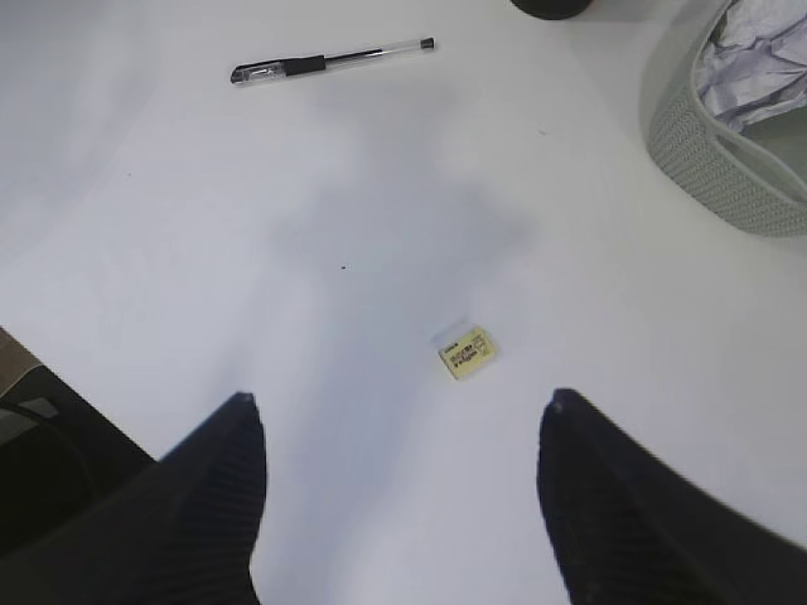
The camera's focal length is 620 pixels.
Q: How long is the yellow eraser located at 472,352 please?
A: 3.4 centimetres
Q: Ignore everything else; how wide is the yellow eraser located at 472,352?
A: 2.3 centimetres
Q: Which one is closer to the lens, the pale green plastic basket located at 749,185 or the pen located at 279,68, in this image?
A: The pale green plastic basket
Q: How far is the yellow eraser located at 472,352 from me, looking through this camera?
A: 41.0 centimetres
